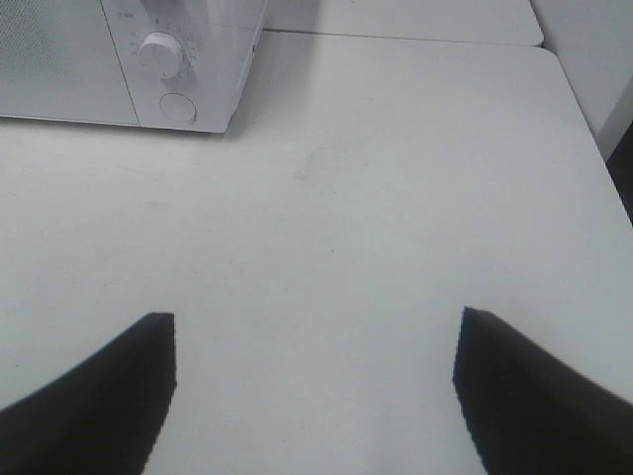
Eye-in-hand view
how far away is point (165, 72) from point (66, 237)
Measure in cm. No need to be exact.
17 centimeters
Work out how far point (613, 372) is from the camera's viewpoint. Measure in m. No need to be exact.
0.38 meters
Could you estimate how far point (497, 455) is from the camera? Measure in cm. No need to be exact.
10 centimeters
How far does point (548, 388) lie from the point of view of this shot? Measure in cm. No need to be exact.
8 centimeters
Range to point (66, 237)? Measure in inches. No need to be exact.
18 inches
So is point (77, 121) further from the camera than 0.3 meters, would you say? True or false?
true
